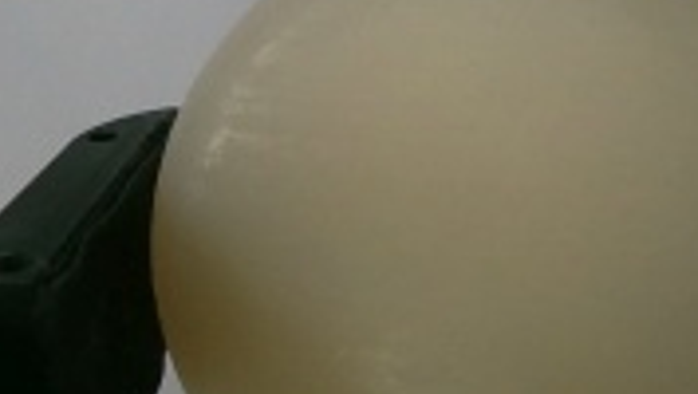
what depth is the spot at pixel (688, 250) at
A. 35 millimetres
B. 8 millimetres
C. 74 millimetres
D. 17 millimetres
C. 74 millimetres
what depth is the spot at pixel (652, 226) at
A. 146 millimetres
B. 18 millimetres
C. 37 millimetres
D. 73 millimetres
D. 73 millimetres
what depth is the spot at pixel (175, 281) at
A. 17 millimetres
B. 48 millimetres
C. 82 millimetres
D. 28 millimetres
C. 82 millimetres
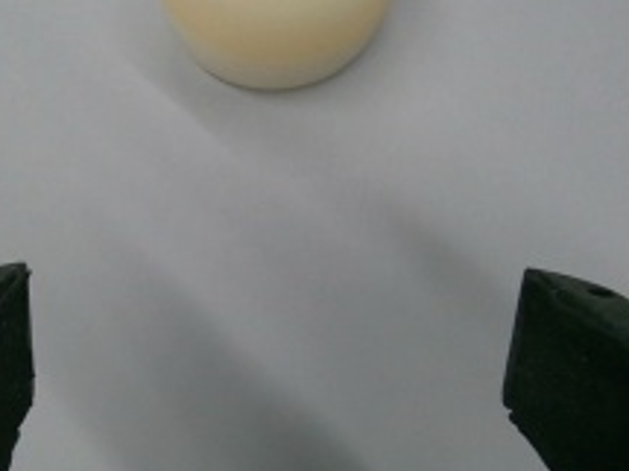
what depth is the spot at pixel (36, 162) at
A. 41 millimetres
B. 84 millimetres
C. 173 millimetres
C. 173 millimetres
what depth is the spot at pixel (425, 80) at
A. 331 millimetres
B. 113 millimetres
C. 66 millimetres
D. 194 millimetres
D. 194 millimetres
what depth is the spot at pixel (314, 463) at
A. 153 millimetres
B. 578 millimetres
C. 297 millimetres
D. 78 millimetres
A. 153 millimetres
